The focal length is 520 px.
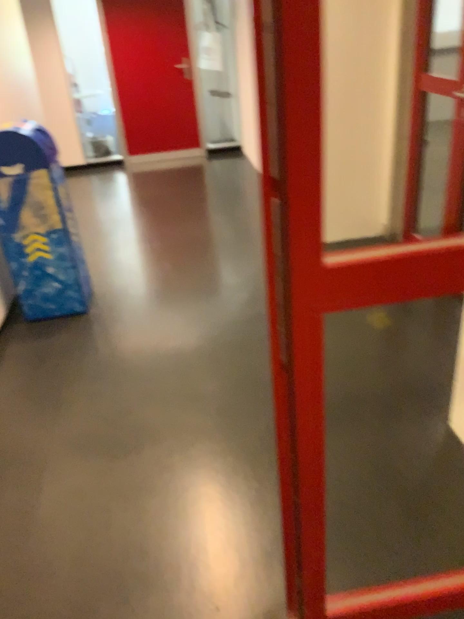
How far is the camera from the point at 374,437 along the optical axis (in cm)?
207

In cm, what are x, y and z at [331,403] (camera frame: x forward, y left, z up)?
(225, -43, -44)

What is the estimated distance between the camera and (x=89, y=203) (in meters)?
4.98

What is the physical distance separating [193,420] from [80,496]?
1.78ft

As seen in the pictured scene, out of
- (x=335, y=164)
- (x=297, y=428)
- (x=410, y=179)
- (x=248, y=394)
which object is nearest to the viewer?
(x=297, y=428)

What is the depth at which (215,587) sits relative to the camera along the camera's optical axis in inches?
61.0

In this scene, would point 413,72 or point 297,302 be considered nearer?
point 297,302

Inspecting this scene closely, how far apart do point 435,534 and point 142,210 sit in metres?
3.81

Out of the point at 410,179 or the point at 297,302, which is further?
the point at 410,179

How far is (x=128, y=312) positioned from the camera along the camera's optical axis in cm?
312

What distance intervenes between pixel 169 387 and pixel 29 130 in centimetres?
155

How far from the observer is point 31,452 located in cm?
213

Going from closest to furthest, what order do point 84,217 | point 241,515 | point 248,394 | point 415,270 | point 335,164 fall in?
point 415,270, point 241,515, point 248,394, point 335,164, point 84,217

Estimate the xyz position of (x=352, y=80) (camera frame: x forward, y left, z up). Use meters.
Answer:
(3.33, -0.78, 1.42)

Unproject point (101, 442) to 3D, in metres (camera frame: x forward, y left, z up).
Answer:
(2.15, 0.53, -0.57)

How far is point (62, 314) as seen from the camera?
3.12 m

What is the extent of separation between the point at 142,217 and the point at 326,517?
3.40 metres

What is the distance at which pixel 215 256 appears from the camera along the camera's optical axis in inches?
147

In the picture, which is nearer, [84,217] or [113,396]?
[113,396]

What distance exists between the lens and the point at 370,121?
3.44 m

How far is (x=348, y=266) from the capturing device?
904 millimetres

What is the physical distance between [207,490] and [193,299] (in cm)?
149

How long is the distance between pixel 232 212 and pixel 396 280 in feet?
12.6
